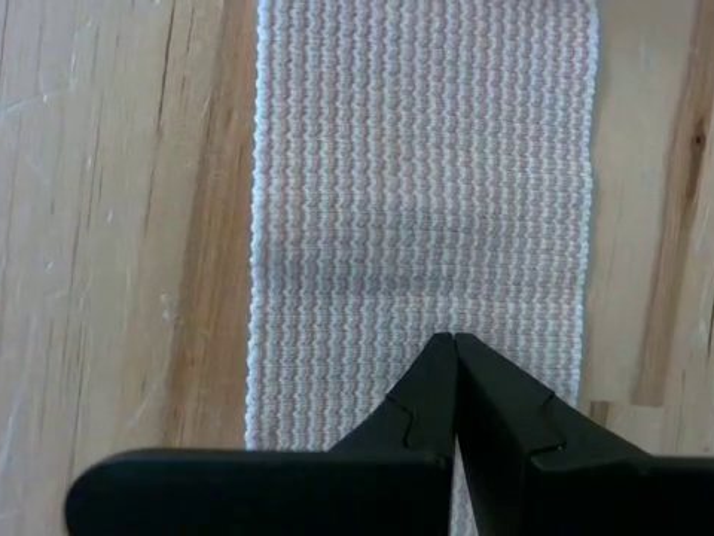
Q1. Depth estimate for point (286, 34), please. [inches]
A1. 3.7

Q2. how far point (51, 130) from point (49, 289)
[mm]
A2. 29

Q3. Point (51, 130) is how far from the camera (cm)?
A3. 9.3

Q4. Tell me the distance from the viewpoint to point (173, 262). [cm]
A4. 9.6

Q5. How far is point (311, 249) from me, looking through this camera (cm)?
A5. 9.6

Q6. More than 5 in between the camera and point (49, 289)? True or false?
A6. False

